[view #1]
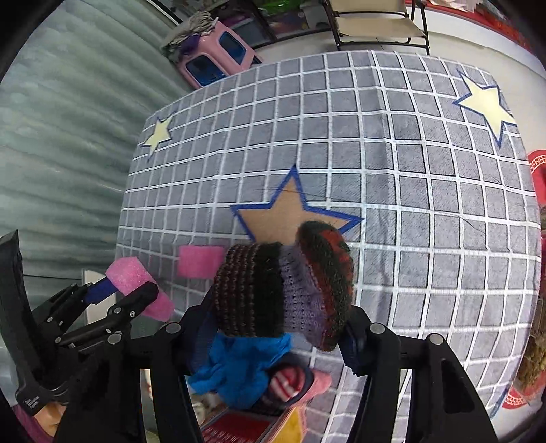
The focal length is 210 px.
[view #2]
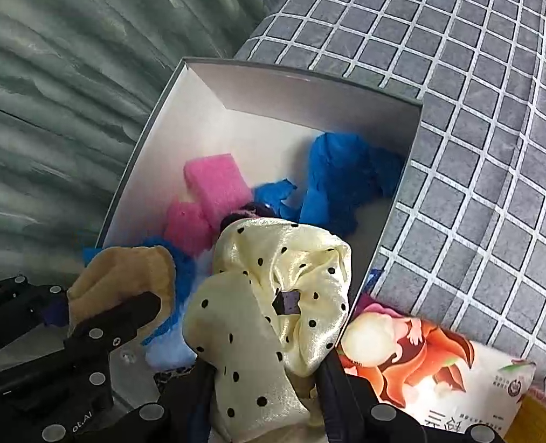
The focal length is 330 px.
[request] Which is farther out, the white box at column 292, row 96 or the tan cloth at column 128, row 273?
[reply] the white box
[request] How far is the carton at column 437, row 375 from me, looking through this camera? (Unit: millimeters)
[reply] 180 millimeters
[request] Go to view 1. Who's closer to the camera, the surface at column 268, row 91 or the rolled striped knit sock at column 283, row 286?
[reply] the rolled striped knit sock at column 283, row 286
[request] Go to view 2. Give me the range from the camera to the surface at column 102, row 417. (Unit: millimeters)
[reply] 96 millimeters
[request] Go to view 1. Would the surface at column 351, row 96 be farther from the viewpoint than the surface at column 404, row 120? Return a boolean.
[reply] true
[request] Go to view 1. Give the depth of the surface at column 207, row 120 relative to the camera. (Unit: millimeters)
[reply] 318 millimeters
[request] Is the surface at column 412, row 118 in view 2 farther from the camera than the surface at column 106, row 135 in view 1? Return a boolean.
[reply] false
